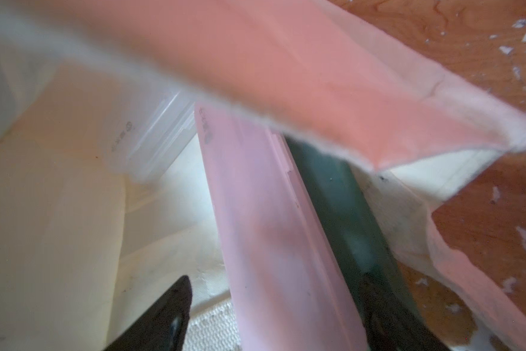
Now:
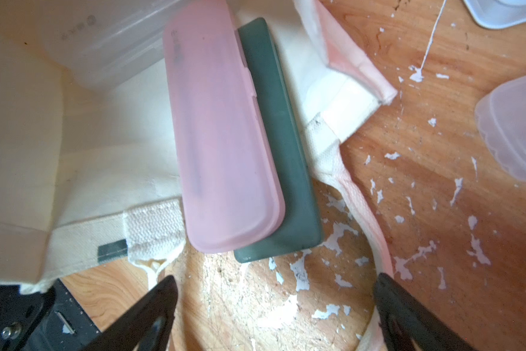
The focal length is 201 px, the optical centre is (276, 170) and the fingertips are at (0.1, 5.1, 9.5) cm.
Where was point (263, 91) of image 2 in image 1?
[300, 153]
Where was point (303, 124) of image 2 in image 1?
[362, 181]
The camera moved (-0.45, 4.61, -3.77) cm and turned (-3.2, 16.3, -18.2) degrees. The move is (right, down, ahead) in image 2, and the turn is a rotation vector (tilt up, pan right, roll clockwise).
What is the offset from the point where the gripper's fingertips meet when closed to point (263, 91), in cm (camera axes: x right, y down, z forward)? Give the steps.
In image 1: (300, 153)
Lens distortion: small, but non-square pixels can throw off triangulation
Estimated depth ≈ 16.3 cm
Right of the camera ≈ -1.1 cm
Down from the camera ≈ -6.0 cm
Offset = (right, down, depth) - fingertips = (-1.1, -6.0, 16.3) - (0.1, 5.1, 9.5) = (-1.2, -11.1, 6.8) cm
Between the fingers? no
